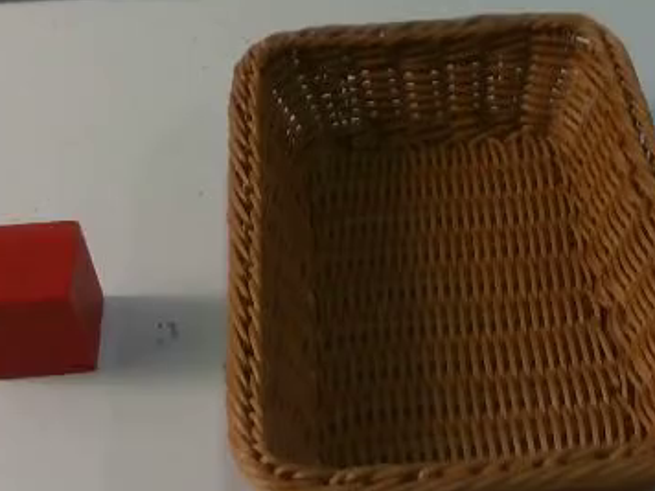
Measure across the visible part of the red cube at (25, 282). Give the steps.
Physical size ≈ 6.8 cm
Edges: (22, 226), (32, 376)
Size in the image = sqrt((32 - 22)^2 + (376 - 226)^2) = 150 px
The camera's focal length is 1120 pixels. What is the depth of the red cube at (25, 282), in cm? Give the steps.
Distance from the camera = focal length * physical size / size in the image = 1120 * 6.8 / 150 = 50.8 cm
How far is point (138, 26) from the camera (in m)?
0.710
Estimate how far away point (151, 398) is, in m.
0.512
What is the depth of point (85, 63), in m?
0.685
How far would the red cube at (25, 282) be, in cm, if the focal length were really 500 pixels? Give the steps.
Distance from the camera = focal length * physical size / size in the image = 500 * 6.8 / 150 = 22.7 cm
